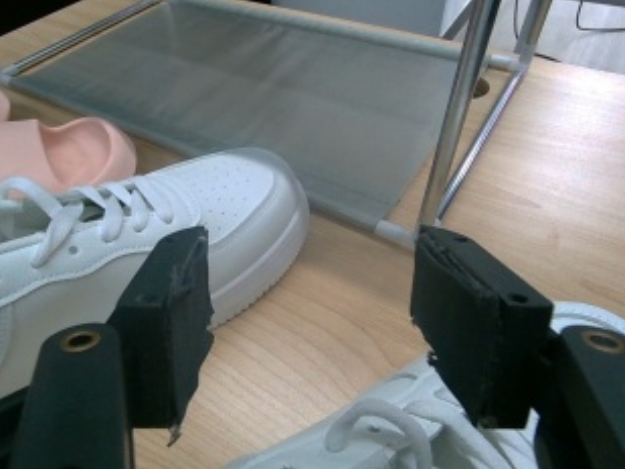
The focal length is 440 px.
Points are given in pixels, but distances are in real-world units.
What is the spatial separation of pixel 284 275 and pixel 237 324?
43 millimetres

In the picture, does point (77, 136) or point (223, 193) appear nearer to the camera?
point (223, 193)

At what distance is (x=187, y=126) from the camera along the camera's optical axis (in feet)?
1.253

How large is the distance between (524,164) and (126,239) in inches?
11.53

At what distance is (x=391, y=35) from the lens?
0.480m

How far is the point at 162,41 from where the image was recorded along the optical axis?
1.630 ft

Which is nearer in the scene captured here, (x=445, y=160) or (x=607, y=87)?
(x=445, y=160)

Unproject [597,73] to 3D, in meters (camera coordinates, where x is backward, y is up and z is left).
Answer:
(-0.428, 0.149, -0.262)

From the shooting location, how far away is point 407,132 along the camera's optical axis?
1.210 ft

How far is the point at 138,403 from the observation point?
0.238ft

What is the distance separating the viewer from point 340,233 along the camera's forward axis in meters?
0.299

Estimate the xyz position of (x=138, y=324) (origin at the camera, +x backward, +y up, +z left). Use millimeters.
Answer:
(-70, -15, 29)

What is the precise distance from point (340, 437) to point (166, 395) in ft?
0.212

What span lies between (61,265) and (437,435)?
0.153 meters

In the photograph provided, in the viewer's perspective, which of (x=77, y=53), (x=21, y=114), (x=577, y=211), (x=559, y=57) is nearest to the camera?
(x=577, y=211)

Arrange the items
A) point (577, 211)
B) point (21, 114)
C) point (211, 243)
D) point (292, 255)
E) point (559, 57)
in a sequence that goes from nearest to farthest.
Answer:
point (211, 243) → point (292, 255) → point (577, 211) → point (21, 114) → point (559, 57)

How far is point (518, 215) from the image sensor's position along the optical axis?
0.311 meters

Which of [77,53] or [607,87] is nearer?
[607,87]

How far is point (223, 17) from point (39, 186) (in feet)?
1.398

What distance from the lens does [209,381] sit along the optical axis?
0.230 meters

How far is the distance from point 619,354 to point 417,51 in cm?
44.7

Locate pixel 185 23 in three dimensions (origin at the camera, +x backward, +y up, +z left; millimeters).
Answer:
(-528, 261, 158)

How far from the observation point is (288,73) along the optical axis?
0.437 m
